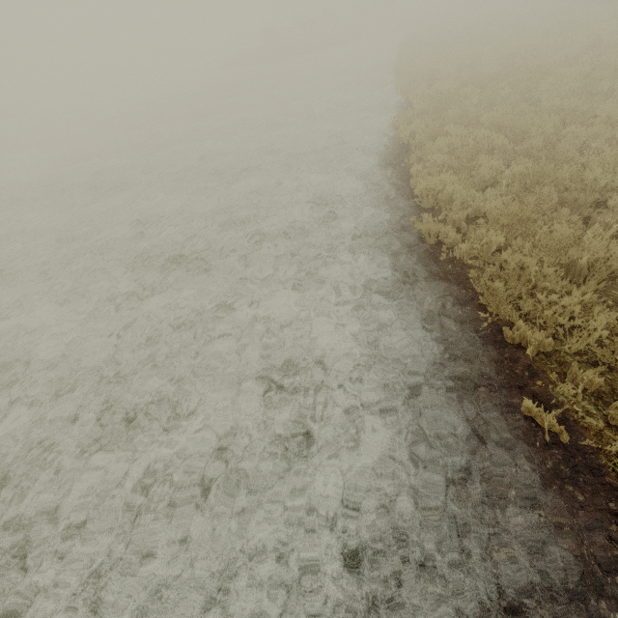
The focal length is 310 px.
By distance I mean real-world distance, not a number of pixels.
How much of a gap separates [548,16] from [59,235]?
27.3m

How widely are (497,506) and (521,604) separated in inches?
25.5

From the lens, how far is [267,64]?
1289 inches

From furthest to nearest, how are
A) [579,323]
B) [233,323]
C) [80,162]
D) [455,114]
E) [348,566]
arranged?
[80,162]
[455,114]
[233,323]
[579,323]
[348,566]

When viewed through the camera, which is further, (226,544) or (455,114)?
(455,114)

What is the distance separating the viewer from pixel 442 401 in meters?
3.57

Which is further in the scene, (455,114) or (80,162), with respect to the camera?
(80,162)

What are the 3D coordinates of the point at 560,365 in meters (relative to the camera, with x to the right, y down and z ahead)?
(2.85, 0.64, 3.51)

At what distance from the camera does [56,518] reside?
3561 millimetres

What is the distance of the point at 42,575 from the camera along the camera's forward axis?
3.19 metres

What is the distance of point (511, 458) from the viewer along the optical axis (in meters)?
3.02

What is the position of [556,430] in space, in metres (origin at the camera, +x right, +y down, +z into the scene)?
(2.42, 1.18, 3.02)

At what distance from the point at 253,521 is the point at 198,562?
23.8 inches

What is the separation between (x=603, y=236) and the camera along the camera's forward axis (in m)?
4.55

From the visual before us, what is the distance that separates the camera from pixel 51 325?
614 cm

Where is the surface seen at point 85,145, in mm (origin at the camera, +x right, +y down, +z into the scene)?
(-13598, -9956, 18797)

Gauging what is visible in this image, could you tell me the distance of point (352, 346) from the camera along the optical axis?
4.46 meters

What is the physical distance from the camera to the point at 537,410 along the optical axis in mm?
3082

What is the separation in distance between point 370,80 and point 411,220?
15977mm

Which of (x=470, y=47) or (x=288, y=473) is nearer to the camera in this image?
(x=288, y=473)

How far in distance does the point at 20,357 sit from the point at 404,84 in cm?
1569

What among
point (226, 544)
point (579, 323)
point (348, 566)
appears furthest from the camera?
point (579, 323)

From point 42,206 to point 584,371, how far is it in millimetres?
15888
